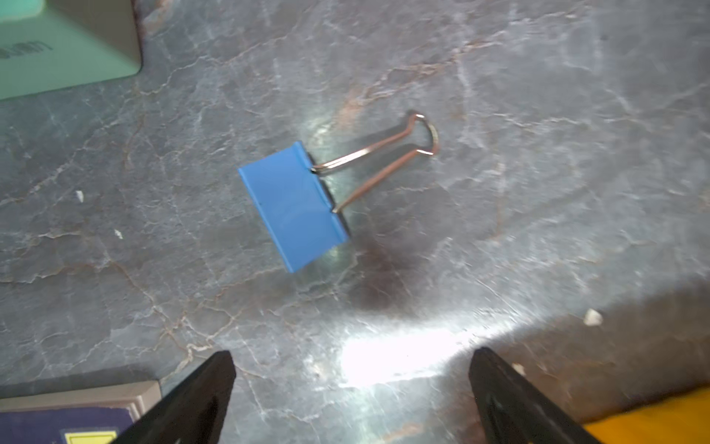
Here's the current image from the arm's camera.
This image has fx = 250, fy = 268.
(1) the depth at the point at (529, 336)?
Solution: That's 0.138 m.
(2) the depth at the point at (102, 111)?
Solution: That's 0.136 m.
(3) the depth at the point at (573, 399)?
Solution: That's 0.139 m.
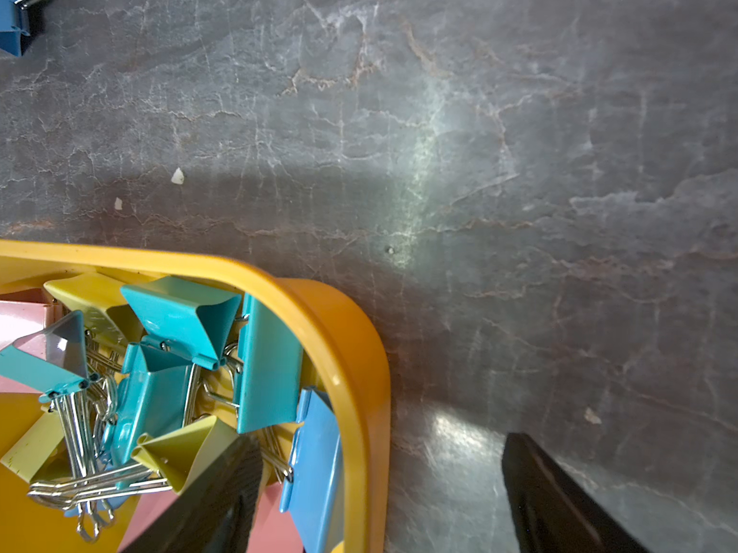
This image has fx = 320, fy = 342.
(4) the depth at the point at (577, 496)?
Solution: That's 0.091 m.
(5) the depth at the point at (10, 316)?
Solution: That's 0.172 m.
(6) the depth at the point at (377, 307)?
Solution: That's 0.143 m.
